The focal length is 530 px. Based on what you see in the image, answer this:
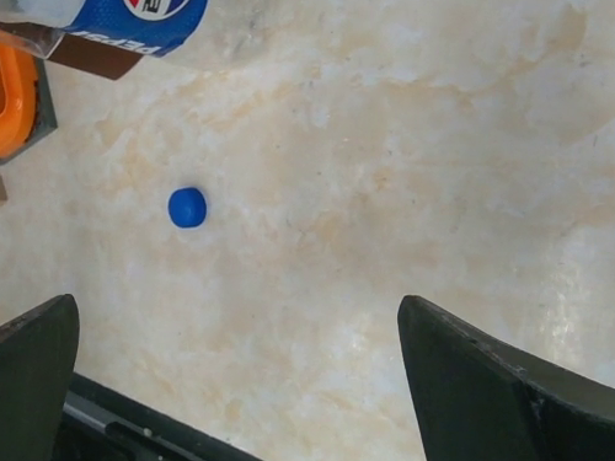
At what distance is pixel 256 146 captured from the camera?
0.357 metres

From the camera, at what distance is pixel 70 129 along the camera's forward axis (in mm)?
480

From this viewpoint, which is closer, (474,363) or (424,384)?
(474,363)

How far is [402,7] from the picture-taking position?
0.953 ft

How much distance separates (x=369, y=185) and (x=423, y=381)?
195mm

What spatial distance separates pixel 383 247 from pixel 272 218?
0.268 ft

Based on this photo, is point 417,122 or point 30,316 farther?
point 417,122

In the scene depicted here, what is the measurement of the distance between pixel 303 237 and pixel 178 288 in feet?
0.427

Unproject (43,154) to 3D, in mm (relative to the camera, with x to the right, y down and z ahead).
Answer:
(-267, -77, 513)

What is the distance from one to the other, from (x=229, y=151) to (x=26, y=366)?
0.280 metres

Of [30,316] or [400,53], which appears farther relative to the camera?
[400,53]

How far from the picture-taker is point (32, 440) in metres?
0.109

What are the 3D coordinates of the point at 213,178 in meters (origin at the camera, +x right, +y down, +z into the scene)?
(-0.069, -0.038, 0.383)

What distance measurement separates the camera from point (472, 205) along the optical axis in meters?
0.283

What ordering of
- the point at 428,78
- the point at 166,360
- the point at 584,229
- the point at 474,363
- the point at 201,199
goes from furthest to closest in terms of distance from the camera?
the point at 166,360 > the point at 201,199 > the point at 428,78 > the point at 584,229 > the point at 474,363

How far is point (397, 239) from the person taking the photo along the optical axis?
0.308 metres

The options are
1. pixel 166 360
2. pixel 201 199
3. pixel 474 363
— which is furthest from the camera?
pixel 166 360

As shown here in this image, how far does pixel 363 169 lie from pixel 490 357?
0.222m

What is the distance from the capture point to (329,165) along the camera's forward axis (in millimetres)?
328

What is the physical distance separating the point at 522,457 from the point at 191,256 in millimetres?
344

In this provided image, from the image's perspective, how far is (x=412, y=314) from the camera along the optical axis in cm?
13.8

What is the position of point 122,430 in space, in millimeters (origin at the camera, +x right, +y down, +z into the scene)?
(-176, 190, 488)

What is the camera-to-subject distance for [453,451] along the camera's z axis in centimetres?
11.2
